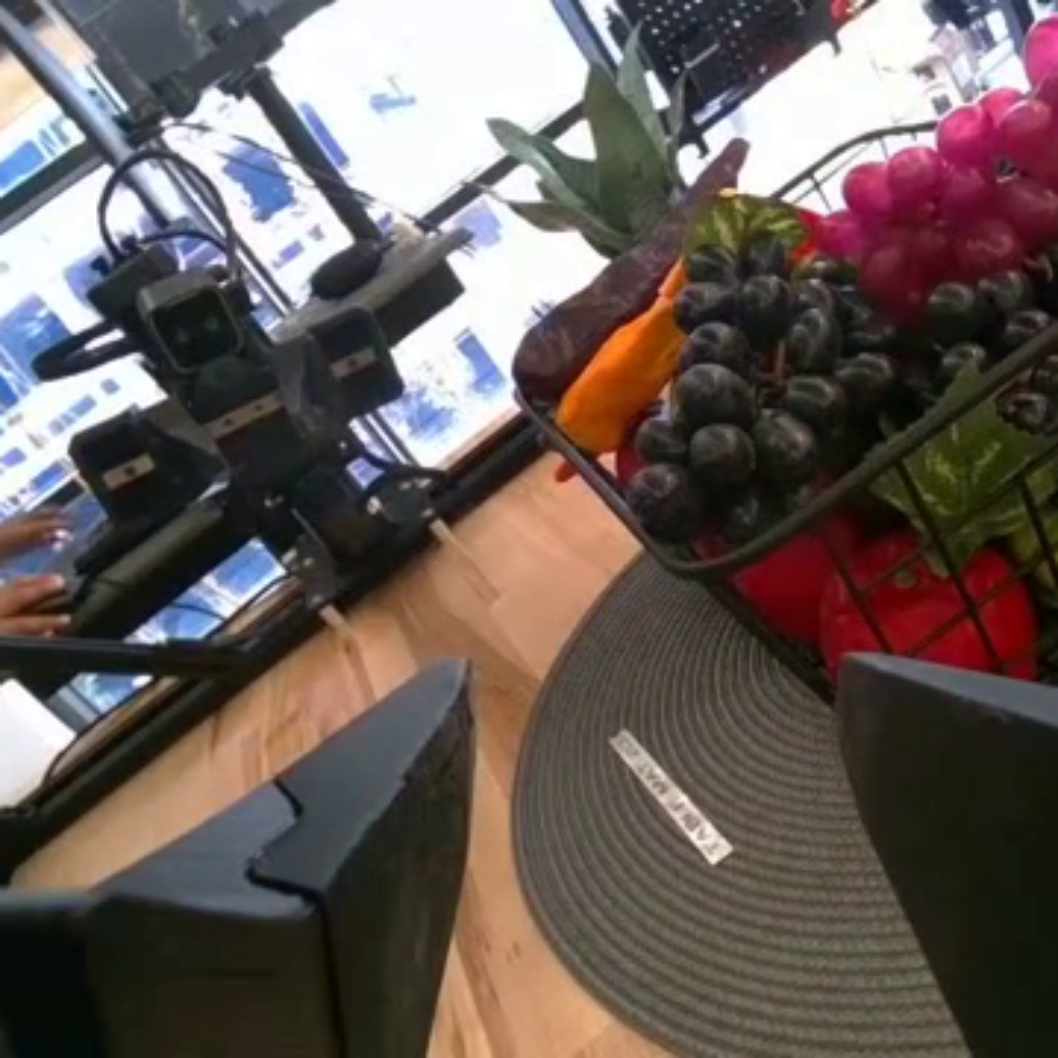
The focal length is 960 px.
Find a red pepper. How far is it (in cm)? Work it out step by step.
Position in the image: (918, 606)
Edge pixels: (821, 605), (1033, 605)
Span in the image = 1033 - 821 = 212 px
Actual span ≈ 6.1 cm
Depth = focal length · actual span / span in the image = 960 · 6.1 / 212 = 27.6 cm
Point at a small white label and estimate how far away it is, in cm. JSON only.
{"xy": [636, 759], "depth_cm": 39.5}
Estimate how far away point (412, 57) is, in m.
2.606
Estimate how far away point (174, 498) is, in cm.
55.8
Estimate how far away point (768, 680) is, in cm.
38.9
